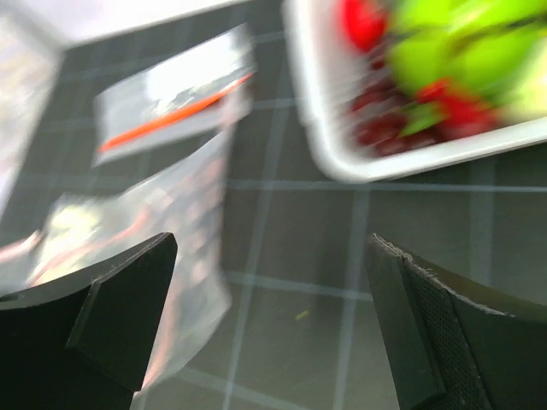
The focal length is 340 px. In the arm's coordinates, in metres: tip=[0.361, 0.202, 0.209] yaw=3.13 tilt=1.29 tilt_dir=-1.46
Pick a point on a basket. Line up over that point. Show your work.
Basket: at (342, 129)
Spot straight below the gripper: (353, 295)
Error right in the image: about 0.020 m (measured parallel to the ground, though from here the point appears left of the landing spot)
Error up in the image: about 0.119 m
Image right, in the arm's axes = (cos(yaw), sin(yaw)) = (cos(3.13), sin(3.13)) = (-1.000, 0.012)
Image up, in the arm's axes = (-sin(yaw), cos(yaw)) = (-0.012, -1.000)
Move = error right * image right + error up * image up = 0.020 * (-1.000, 0.012) + 0.119 * (-0.012, -1.000) = (-0.021, -0.119) m
Target = tip + move = (0.361, 0.202) + (-0.021, -0.119) = (0.340, 0.083) m
Distance to move = sqrt((-0.021)^2 + (-0.119)^2) = 0.121 m
Lined up before the move (within 0.02 m)? 0.121 >= 0.02, so no
